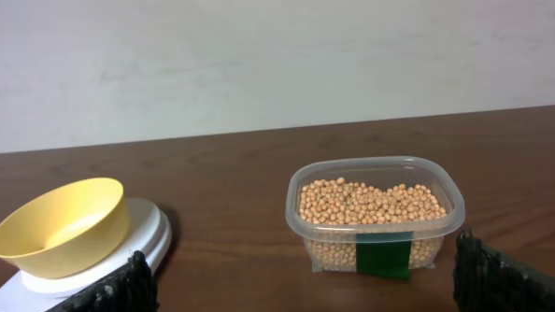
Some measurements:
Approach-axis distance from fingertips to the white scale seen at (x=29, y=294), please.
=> around 5.6 inches
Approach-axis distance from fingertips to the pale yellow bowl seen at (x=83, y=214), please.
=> around 8.7 inches
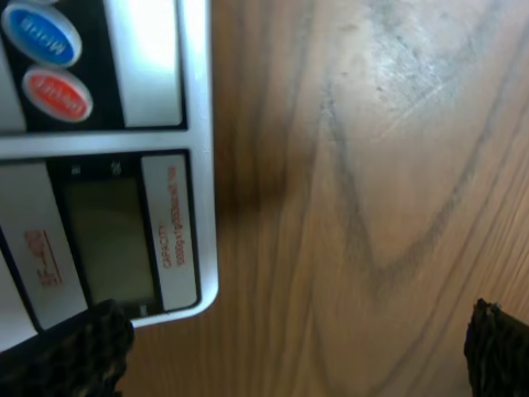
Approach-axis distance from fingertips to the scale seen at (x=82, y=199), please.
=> around 1.0 inches
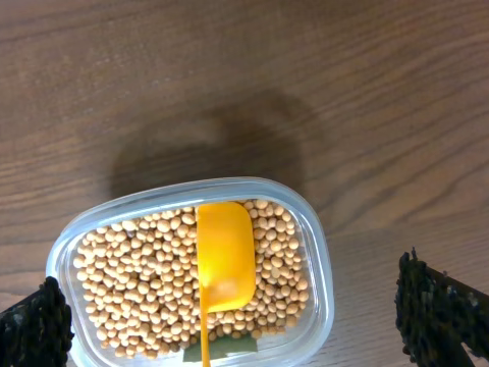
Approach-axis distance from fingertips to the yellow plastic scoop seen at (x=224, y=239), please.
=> around 3.3 inches
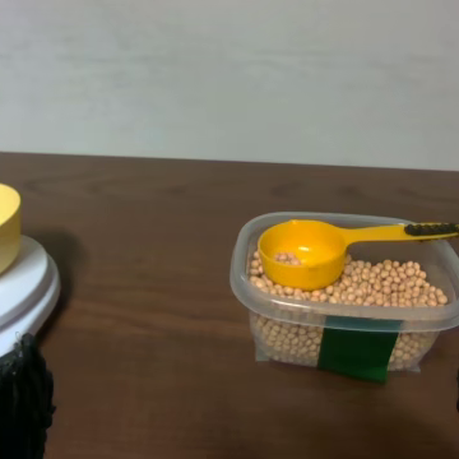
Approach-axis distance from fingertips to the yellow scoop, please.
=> around 8.6 inches
